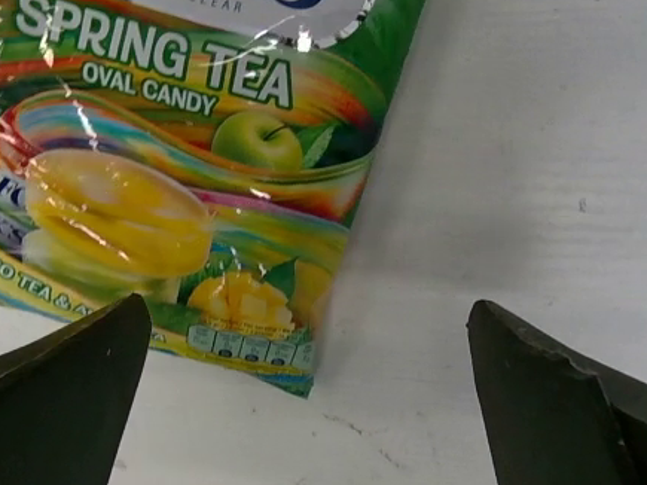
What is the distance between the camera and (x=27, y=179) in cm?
15.7

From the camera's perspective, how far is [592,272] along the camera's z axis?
0.579ft

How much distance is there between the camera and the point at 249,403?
22.1cm

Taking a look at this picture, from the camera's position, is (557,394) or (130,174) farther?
(130,174)

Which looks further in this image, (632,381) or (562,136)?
(562,136)

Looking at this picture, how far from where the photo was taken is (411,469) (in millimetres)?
218

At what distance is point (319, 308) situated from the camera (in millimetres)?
181

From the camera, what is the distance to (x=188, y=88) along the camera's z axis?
15.0cm

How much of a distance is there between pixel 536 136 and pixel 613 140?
0.021 metres

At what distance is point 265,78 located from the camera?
0.486 feet

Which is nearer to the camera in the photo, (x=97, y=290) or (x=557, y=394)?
(x=557, y=394)

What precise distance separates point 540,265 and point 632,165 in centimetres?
3.9

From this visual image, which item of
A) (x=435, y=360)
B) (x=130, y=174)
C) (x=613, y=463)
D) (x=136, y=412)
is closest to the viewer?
(x=613, y=463)

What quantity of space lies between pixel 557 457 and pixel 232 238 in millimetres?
102

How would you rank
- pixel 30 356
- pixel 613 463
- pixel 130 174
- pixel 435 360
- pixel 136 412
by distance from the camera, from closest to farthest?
pixel 613 463 → pixel 30 356 → pixel 130 174 → pixel 435 360 → pixel 136 412

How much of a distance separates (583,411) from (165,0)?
0.131m

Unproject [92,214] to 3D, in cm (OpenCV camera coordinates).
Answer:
(-6.4, -0.8, 16.1)

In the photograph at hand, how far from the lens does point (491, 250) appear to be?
180mm

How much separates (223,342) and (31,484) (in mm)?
90

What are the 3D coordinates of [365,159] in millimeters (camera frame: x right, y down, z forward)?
(12, -23, 162)

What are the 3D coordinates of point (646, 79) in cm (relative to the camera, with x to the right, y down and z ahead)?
(8.6, -4.4, 15.4)

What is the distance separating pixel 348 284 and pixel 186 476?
0.384ft

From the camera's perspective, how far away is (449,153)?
17.1cm
